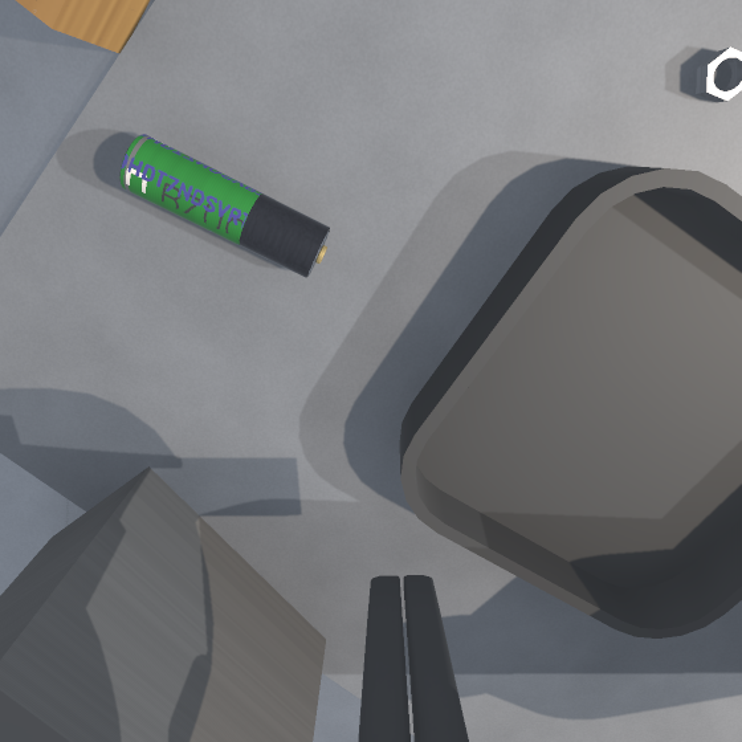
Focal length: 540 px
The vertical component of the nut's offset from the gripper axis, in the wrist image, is 0.111 metres up.
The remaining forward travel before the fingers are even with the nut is 0.041 metres.
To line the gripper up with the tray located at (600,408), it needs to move 0.060 metres right.
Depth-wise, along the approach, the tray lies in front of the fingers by 0.042 metres.
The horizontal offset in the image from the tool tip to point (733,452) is 0.101 metres right.
